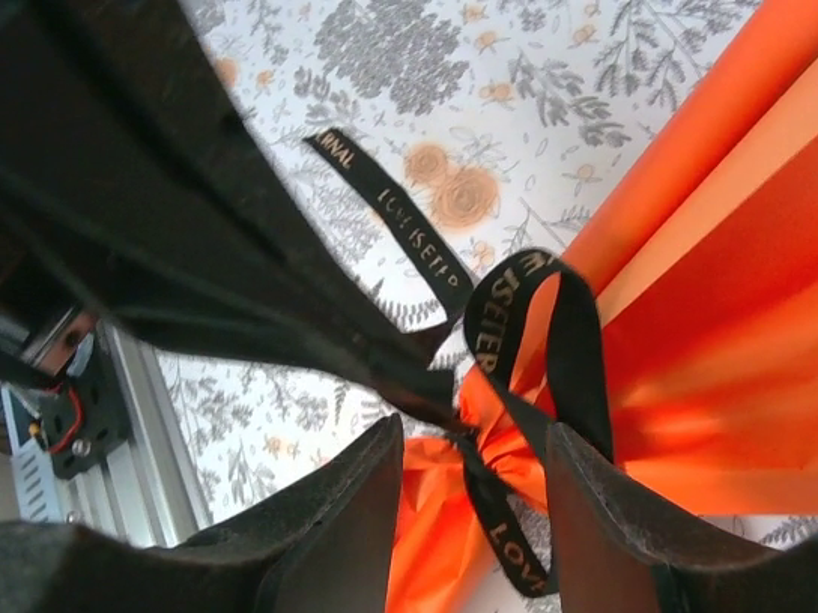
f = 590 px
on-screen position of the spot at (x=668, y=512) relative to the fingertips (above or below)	below
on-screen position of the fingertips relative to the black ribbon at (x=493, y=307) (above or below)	below
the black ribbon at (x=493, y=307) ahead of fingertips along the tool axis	3.0 inches
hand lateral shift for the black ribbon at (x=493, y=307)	0.3 inches to the right
